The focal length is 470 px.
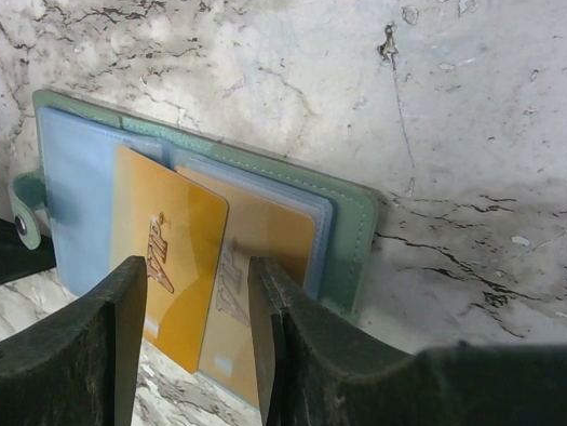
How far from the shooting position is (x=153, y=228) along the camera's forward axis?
18.0cm

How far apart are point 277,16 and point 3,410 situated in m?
0.120

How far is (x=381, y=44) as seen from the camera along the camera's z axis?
0.122 m

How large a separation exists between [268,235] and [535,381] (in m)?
0.120

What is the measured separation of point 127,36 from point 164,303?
10.5 centimetres

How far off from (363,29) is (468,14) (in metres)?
0.024

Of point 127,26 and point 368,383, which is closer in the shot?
point 368,383

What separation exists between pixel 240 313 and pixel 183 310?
29 mm

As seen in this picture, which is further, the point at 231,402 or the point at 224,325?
the point at 231,402

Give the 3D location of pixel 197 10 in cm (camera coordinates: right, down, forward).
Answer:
(-2.8, -6.4, 14.5)

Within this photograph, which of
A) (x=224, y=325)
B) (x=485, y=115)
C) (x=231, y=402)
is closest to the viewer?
(x=485, y=115)

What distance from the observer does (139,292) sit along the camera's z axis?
12.6 cm

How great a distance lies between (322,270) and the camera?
0.490 feet

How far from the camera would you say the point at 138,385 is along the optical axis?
0.241 metres

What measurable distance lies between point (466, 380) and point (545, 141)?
9.4 cm

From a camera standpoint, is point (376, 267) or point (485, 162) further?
point (376, 267)

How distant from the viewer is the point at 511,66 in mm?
111

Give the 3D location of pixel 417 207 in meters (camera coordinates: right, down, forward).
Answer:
(0.036, -0.002, 0.133)

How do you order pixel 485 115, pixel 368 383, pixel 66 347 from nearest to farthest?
pixel 368 383 → pixel 66 347 → pixel 485 115

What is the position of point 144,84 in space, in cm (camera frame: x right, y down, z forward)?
(-5.1, -4.7, 16.7)

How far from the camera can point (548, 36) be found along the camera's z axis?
10.6cm

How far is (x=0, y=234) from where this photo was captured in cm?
21.3

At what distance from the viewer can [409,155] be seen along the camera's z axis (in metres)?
0.129
